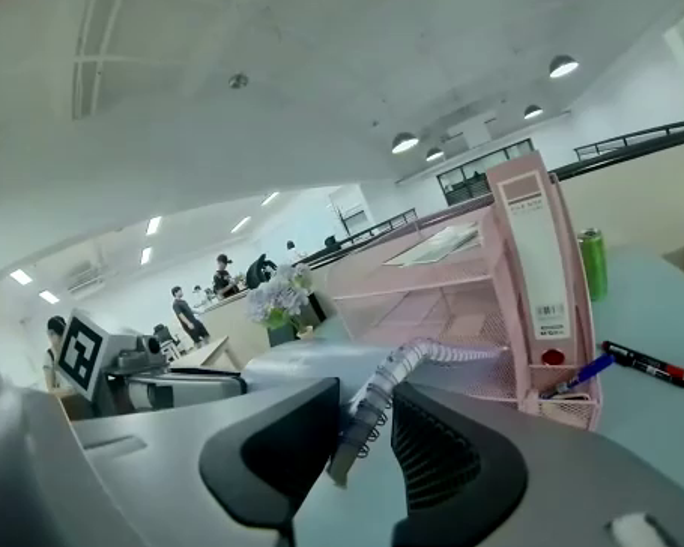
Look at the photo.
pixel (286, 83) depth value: 8 ft
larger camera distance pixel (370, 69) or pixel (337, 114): Pixel (337, 114)
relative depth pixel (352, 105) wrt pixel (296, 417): 11 ft
